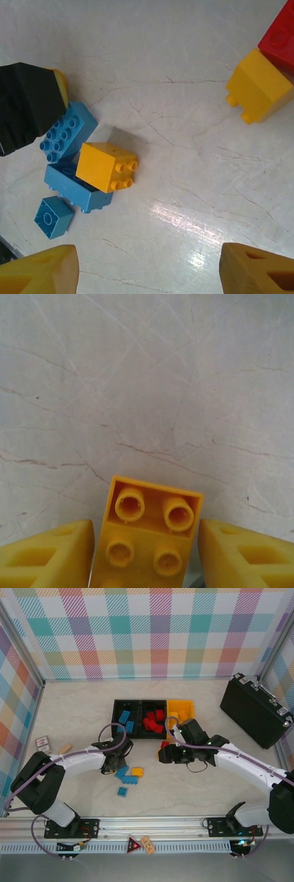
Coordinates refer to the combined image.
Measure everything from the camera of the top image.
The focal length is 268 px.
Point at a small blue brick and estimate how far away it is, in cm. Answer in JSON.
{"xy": [53, 216], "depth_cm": 27.7}
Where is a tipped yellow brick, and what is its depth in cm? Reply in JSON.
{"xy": [259, 86], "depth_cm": 15.1}
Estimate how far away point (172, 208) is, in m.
0.222
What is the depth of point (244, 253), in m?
0.080
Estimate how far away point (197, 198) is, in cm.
21.0
